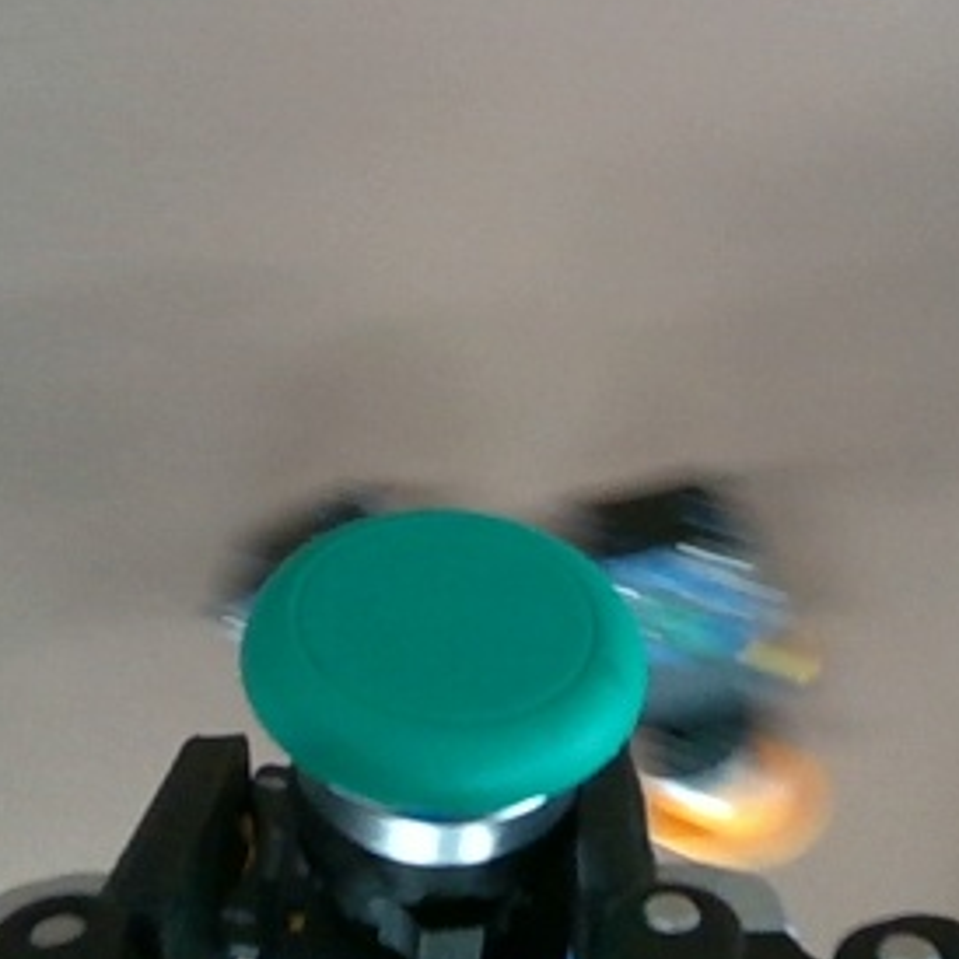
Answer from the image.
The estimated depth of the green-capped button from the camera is 13 centimeters.
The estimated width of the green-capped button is 4 centimeters.
